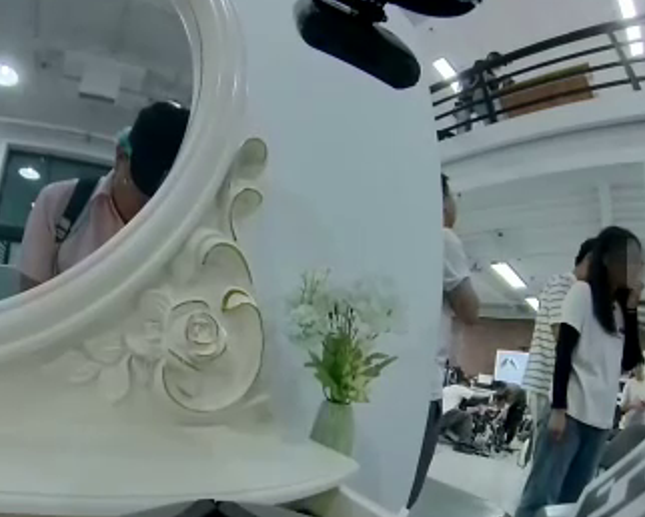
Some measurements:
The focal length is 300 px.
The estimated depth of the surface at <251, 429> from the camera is 0.275 meters.
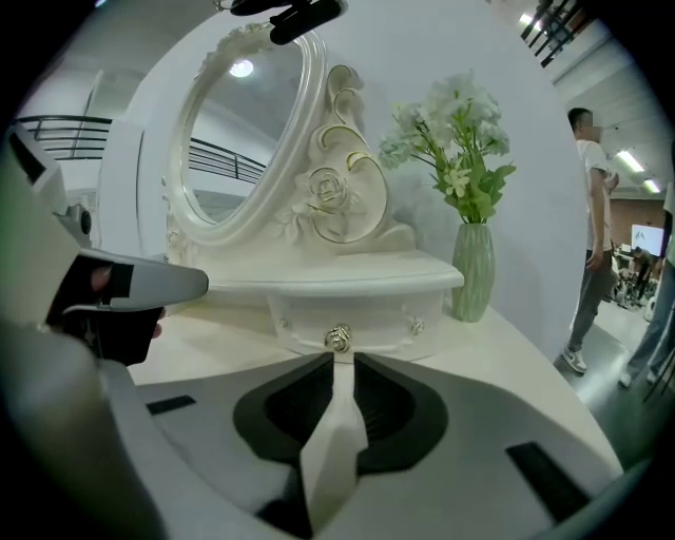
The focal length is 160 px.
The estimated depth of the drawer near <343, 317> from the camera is 0.121 meters.
